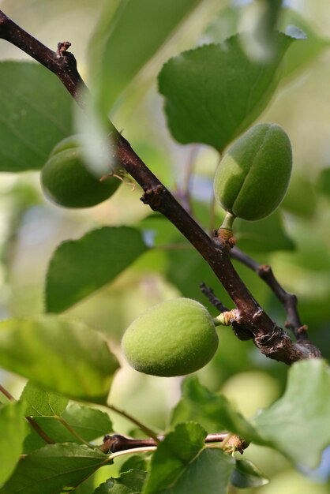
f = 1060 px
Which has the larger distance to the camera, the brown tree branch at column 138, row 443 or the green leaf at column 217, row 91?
Between the brown tree branch at column 138, row 443 and the green leaf at column 217, row 91, the object deeper in the scene is the green leaf.
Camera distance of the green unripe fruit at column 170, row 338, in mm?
The green unripe fruit at column 170, row 338 sits 366 mm from the camera.
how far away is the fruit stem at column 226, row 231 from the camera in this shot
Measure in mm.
Along the camera's viewing axis, the fruit stem at column 226, row 231 is 395 mm out.
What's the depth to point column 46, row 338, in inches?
The camera is separated from point column 46, row 338 by 13.2 in.
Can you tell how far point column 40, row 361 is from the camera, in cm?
The estimated depth of point column 40, row 361 from the camera is 33.4 cm.
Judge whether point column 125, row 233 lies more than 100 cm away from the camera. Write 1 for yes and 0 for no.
0
